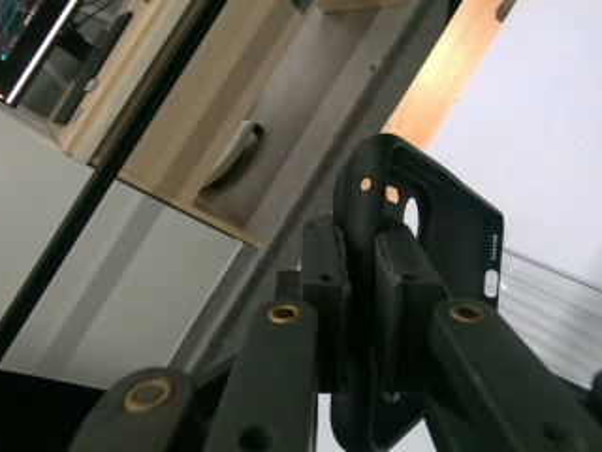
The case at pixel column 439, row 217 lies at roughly 15.5 centimeters from the camera.
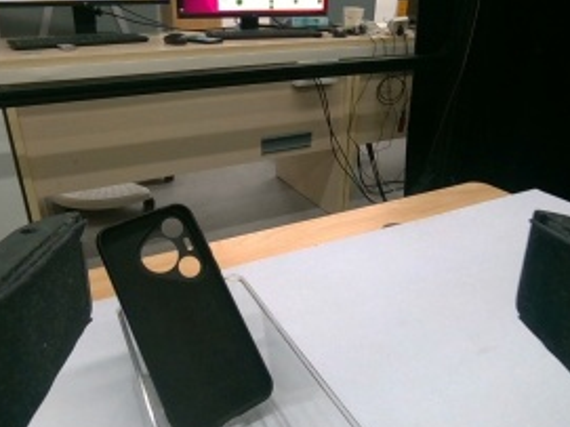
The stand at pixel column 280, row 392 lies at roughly 35.0 centimeters from the camera.
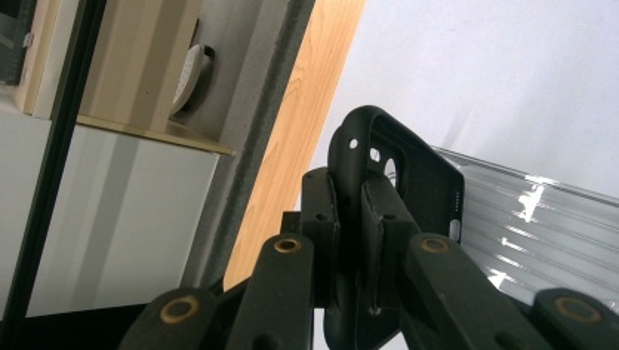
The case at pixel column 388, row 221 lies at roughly 7.6 centimeters from the camera.
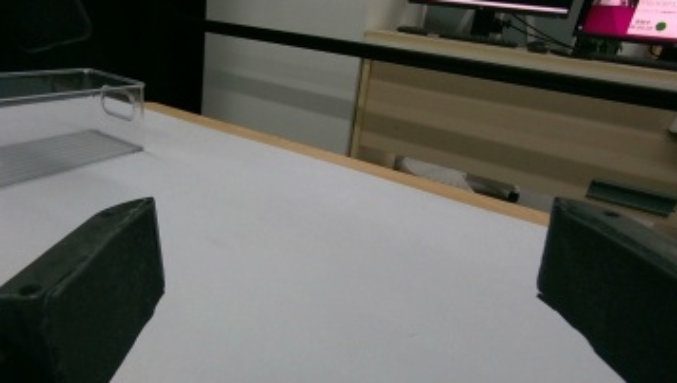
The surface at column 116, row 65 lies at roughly 124.3 centimeters from the camera.
